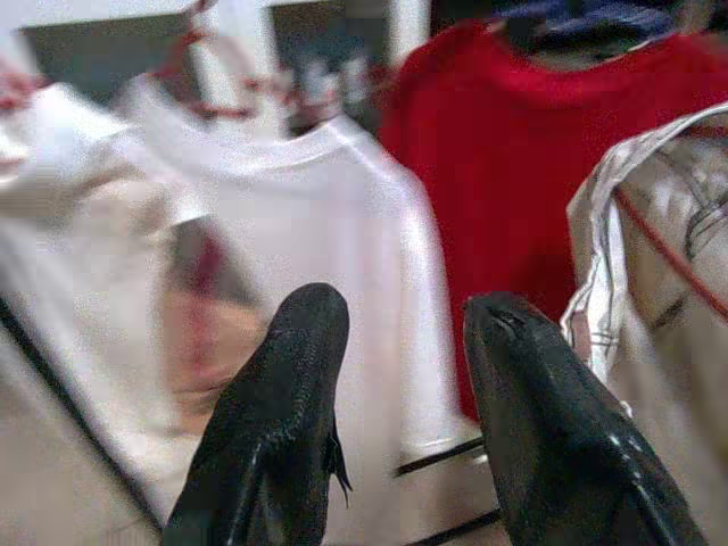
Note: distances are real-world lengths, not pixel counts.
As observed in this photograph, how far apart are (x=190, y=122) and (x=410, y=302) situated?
22.4 cm

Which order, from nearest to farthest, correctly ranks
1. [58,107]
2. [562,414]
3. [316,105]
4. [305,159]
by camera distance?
[562,414] < [58,107] < [305,159] < [316,105]

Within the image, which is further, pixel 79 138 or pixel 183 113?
pixel 183 113

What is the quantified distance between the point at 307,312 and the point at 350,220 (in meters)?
0.280

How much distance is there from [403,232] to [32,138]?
23.6cm

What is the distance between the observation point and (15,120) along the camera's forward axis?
0.252 meters

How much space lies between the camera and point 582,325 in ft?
1.007

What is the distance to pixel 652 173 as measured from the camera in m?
0.319

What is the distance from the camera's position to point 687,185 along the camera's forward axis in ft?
1.029

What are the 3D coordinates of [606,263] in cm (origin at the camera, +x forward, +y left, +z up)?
(31.2, -16.2, 0.6)

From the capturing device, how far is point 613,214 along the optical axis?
1.019 feet

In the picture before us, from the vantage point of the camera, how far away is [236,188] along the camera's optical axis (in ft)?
1.252

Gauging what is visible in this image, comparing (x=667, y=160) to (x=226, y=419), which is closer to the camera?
(x=226, y=419)

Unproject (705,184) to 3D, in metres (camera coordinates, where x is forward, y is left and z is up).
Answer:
(0.310, -0.228, 0.059)

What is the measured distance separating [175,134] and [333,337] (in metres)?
0.344

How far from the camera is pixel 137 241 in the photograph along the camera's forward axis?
0.296 metres

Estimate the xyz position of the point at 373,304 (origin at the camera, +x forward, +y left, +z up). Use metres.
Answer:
(0.390, -0.005, -0.027)

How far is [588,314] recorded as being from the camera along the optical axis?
0.308 m

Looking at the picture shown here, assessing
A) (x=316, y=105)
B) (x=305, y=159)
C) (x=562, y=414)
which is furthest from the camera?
(x=316, y=105)

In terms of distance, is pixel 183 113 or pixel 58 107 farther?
pixel 183 113

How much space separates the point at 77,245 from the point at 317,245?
0.571 ft

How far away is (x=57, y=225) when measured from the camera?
313 mm

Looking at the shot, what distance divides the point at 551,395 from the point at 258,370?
0.139 ft
